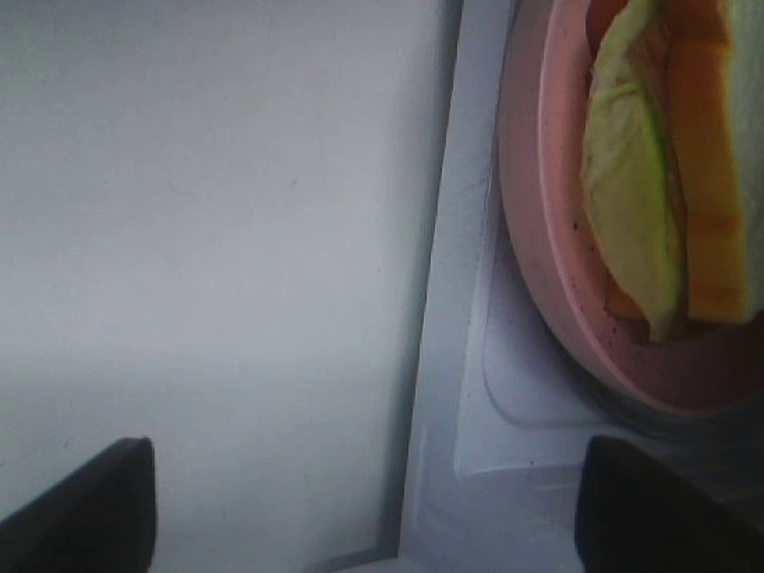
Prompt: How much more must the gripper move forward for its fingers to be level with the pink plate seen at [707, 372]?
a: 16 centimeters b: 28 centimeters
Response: a

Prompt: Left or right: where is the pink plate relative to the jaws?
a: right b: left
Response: a

